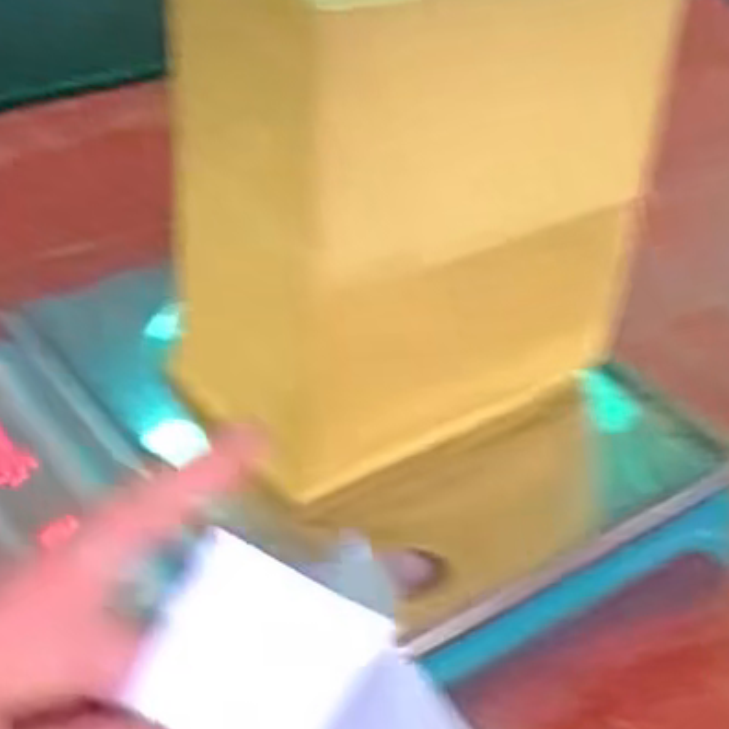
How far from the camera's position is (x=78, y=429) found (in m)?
0.584

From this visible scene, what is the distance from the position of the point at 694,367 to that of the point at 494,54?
42.2 cm

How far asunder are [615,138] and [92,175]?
19.32 inches

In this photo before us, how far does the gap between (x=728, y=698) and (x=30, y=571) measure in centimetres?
37.7

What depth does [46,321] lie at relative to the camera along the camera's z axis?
643 mm

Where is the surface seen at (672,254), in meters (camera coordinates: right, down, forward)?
(0.211, -0.075, 0.861)

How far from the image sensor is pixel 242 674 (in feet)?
1.041

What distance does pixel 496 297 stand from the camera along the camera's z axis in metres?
0.531

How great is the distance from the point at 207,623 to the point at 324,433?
0.701ft

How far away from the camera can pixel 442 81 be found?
451 mm

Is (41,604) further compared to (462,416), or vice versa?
(462,416)

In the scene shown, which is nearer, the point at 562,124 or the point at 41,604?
the point at 41,604

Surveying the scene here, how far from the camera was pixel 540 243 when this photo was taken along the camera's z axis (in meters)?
0.526

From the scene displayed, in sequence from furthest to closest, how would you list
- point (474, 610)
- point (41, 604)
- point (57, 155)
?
point (57, 155) > point (474, 610) > point (41, 604)

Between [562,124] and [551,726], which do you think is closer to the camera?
[562,124]

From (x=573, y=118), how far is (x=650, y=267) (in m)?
0.353

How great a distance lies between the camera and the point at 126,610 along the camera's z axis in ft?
1.016

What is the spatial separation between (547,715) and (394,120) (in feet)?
0.913

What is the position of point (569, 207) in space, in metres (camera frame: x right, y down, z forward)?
(0.086, -0.066, 0.528)

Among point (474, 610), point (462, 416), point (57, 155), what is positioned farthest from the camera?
point (57, 155)

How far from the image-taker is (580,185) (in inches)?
20.66

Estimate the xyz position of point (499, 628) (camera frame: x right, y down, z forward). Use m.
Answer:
(0.055, 0.107, 0.510)

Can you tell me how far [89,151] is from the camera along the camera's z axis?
92.7 cm
